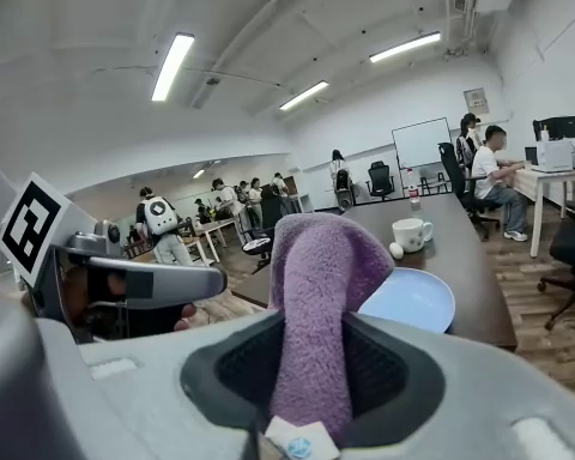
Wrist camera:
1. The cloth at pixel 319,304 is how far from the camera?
0.09 metres.
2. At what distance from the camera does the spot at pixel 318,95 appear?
4.09 metres.
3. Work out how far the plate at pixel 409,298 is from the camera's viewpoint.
0.34 metres.
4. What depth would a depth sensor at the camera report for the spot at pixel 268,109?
4.62 metres.
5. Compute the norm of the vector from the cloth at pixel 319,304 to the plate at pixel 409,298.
0.37 metres.
